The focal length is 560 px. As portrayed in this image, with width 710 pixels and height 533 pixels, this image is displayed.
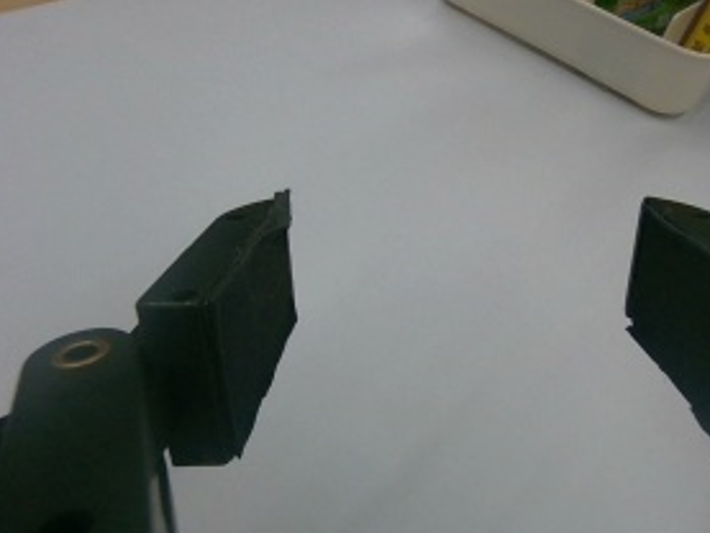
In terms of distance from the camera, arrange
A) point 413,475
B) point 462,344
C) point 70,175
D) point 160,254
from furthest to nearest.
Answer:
point 70,175, point 160,254, point 462,344, point 413,475

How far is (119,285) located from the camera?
242 millimetres

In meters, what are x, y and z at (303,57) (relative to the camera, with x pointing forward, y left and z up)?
(0.368, 0.032, 0.136)

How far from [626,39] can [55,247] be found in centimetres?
33.5

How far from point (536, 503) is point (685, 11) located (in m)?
0.308

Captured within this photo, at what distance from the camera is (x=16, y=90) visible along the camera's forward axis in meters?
0.325

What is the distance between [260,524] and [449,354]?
0.093m

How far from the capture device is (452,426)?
20.5 cm

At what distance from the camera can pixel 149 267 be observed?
0.817 feet

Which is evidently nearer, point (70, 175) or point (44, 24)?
point (70, 175)

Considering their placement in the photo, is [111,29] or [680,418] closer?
[680,418]

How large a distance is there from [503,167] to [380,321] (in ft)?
0.423

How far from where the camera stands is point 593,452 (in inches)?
7.88

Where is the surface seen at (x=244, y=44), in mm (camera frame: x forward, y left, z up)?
(373, 70, 145)

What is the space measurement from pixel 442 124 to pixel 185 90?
150 mm

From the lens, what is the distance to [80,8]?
1.278 ft

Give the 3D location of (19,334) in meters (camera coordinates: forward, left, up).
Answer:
(0.225, 0.124, -0.025)

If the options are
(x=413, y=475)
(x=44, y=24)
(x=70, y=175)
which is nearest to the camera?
(x=413, y=475)

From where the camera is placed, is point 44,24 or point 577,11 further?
point 44,24

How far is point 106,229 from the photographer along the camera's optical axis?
263 millimetres

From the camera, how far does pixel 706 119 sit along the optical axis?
1.156ft

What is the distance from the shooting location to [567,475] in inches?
7.64

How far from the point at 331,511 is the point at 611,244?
0.188 m
